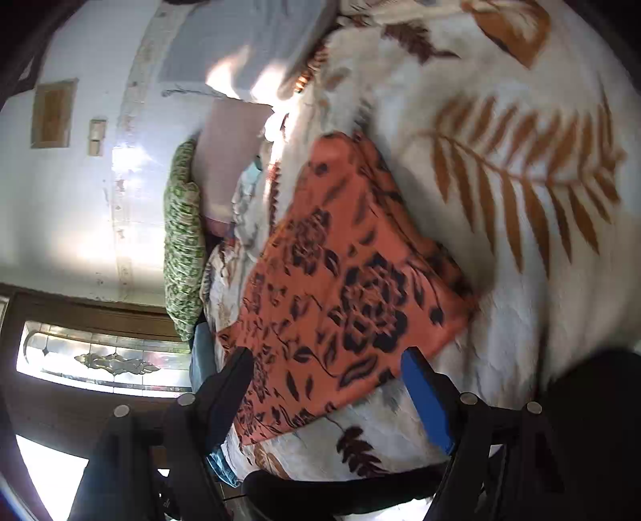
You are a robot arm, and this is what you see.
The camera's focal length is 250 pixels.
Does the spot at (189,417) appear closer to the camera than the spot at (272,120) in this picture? yep
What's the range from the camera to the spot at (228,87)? around 14.8 inches
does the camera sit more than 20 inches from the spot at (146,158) yep
